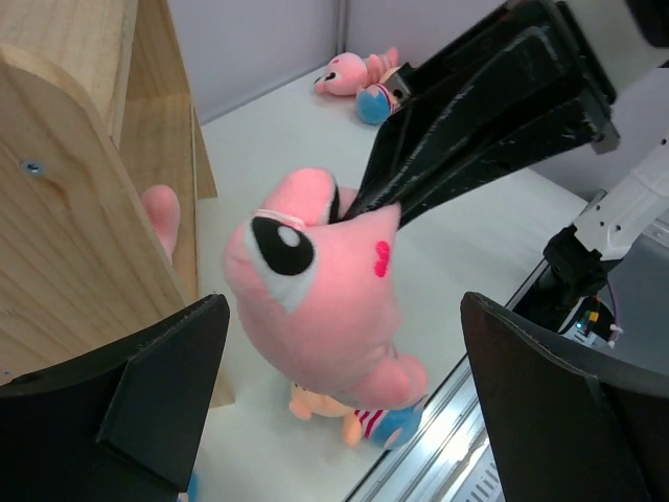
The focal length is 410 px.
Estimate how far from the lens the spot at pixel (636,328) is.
Roughly 0.660 metres.
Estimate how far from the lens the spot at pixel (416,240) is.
Roughly 0.736 metres.
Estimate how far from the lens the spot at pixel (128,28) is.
Roughly 0.292 metres.
